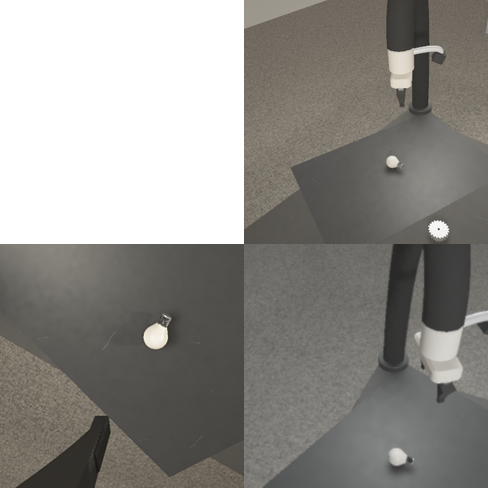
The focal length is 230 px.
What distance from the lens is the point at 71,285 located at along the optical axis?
0.374m

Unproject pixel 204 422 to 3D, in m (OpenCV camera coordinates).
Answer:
(0.163, 0.111, 0.442)

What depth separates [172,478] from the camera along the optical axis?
5.735 ft

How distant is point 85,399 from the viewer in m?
1.557

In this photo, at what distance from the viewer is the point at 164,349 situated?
0.391m

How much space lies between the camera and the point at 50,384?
1.548 m

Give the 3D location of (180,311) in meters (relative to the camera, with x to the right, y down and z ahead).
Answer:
(0.094, -0.086, 0.359)

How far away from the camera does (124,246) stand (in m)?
0.335

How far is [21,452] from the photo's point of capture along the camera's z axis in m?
1.851

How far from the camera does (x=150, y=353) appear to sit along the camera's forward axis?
0.398 metres

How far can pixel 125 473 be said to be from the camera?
179.6 cm
